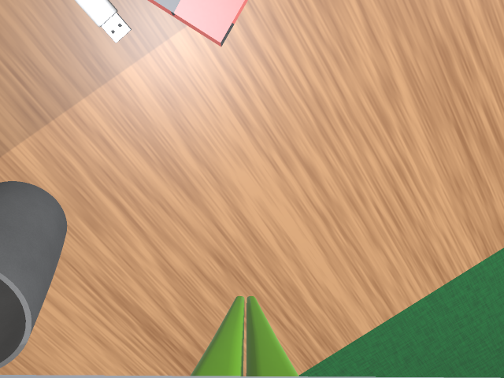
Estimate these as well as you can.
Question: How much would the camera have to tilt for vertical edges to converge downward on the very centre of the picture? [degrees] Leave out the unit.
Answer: 24

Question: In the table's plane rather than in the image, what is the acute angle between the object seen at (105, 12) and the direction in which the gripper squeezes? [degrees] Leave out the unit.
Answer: 51

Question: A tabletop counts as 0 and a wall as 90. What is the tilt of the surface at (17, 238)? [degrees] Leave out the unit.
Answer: 89

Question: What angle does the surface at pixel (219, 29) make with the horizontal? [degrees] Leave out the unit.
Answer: 0

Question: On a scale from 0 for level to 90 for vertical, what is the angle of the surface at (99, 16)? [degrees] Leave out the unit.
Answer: 1

